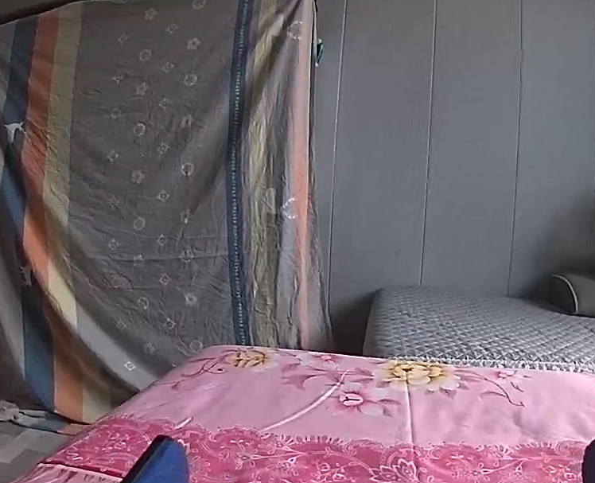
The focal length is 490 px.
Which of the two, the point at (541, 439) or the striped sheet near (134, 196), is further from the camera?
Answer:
the striped sheet near (134, 196)
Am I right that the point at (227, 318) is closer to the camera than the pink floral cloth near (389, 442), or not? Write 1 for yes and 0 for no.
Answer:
0
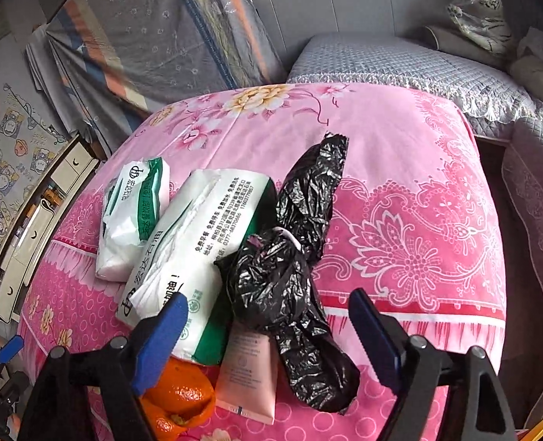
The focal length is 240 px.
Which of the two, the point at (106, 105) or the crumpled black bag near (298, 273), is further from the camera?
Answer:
the point at (106, 105)
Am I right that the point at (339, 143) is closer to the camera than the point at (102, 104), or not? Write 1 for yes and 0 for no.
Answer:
1
